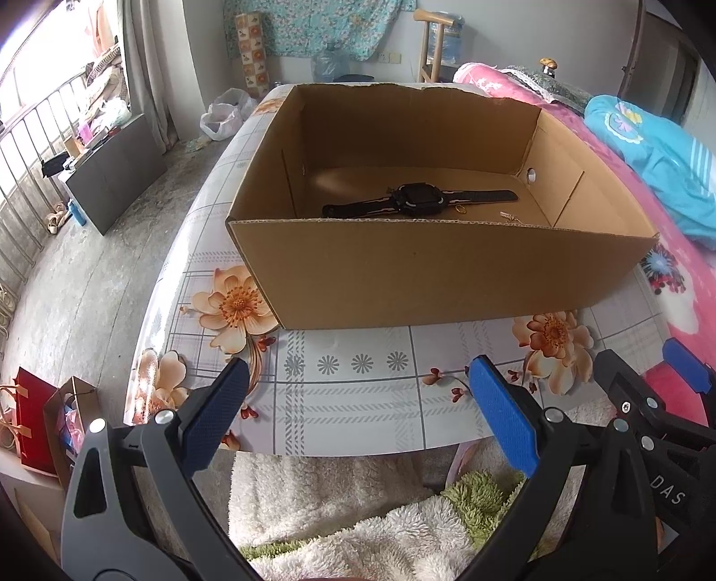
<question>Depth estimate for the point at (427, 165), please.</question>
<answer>314 millimeters</answer>
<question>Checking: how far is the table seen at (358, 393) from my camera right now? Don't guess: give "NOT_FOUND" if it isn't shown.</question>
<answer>176 millimeters</answer>
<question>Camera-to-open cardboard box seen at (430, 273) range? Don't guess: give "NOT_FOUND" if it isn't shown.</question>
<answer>140 millimeters</answer>
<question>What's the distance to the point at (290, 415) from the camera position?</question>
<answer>165 millimeters</answer>
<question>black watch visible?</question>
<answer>yep</answer>
